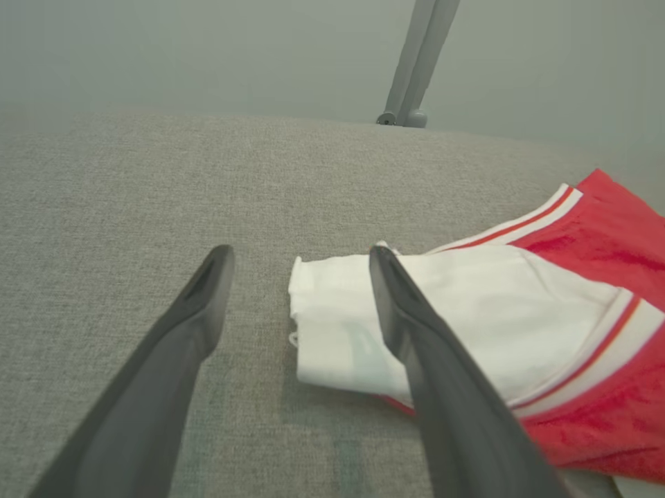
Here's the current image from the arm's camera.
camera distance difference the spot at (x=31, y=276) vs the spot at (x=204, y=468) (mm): 31
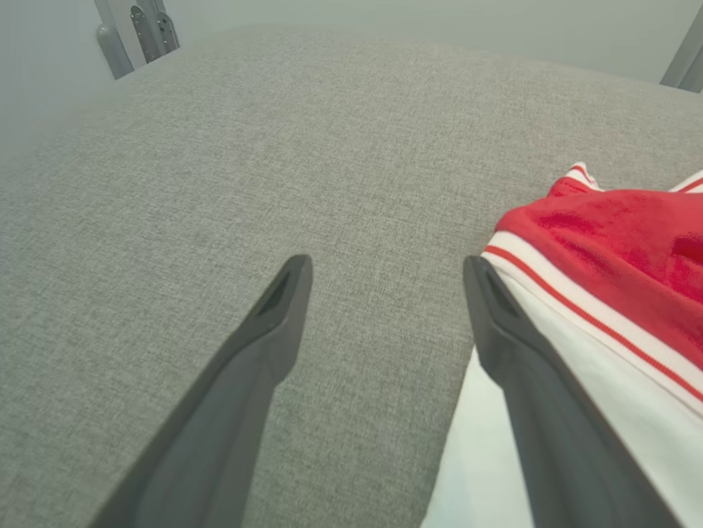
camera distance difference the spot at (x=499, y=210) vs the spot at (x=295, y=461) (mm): 58
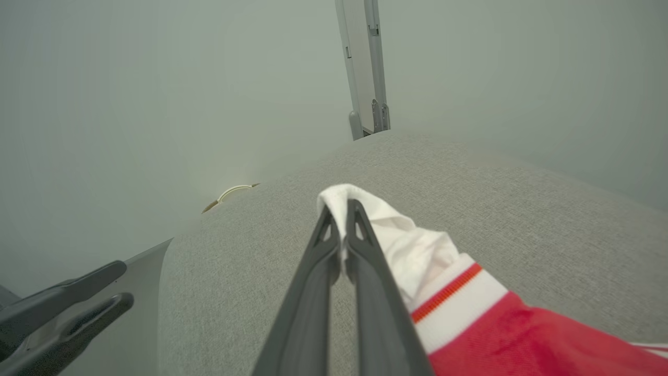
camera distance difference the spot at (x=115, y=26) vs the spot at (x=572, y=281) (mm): 370
